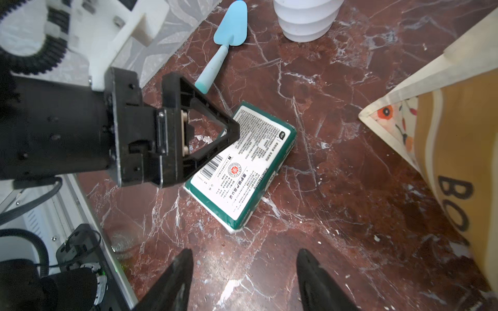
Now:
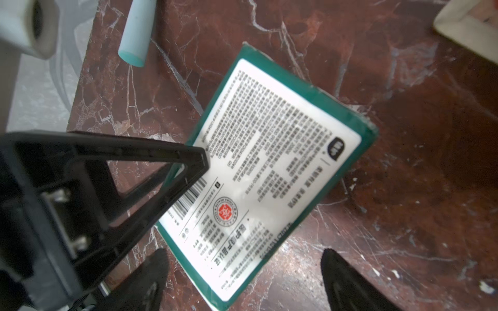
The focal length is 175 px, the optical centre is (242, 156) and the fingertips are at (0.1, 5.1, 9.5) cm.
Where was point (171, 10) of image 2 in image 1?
[229, 70]
